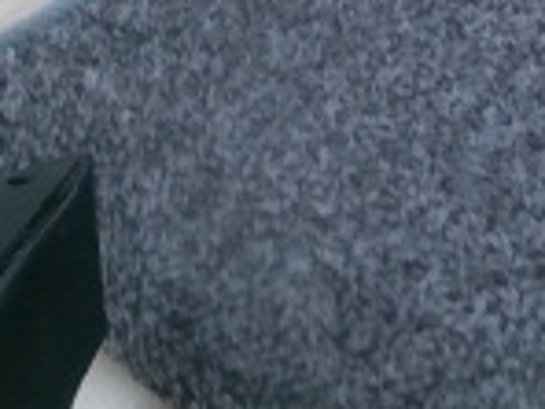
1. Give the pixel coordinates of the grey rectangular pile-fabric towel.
(462, 193)
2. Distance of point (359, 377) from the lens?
About 13.0 cm
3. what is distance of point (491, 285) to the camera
About 13.7 cm
